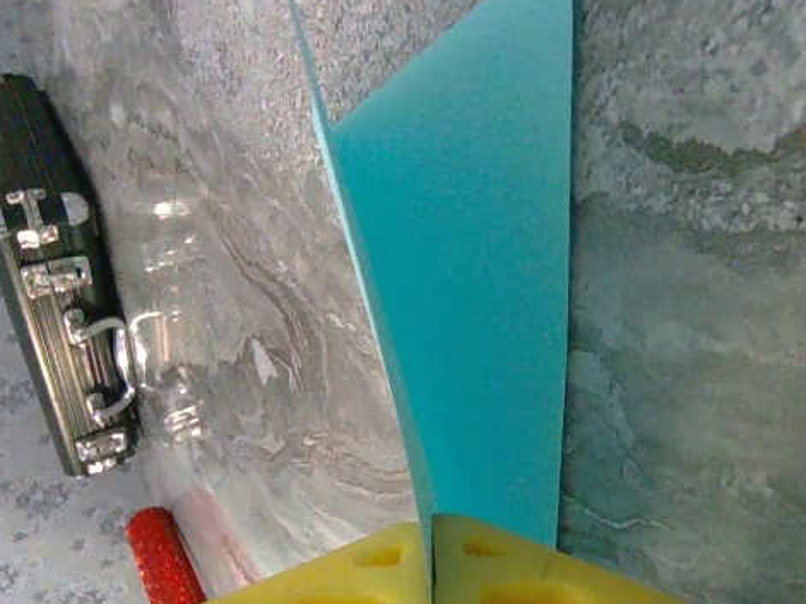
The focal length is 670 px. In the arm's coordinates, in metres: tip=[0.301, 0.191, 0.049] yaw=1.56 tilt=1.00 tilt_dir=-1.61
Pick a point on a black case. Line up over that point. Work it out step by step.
Black case: at (35, 202)
Spot straight below the gripper: (605, 464)
Error right in the picture ≈ -0.426 m
Error up in the picture ≈ -0.040 m (measured parallel to the ground, though from here the point appears above the landing spot)
Picture right, in the arm's axes = (cos(yaw), sin(yaw)) = (cos(1.56), sin(1.56)) = (0.011, 1.000)
Picture up, in the arm's axes = (-sin(yaw), cos(yaw)) = (-1.000, 0.011)
Move = error right × picture right + error up × picture up = -0.426 × (0.011, 1.000) + (-0.040) × (-1.000, 0.011) = (0.035, -0.426) m
Goal = tip + move = (0.301, 0.191) + (0.035, -0.426) = (0.336, -0.235) m
Length of the move = √(0.035² + (-0.426)²) = 0.427 m
Lined up before the move (within 0.02 m)? 0.427 ≥ 0.02, so no
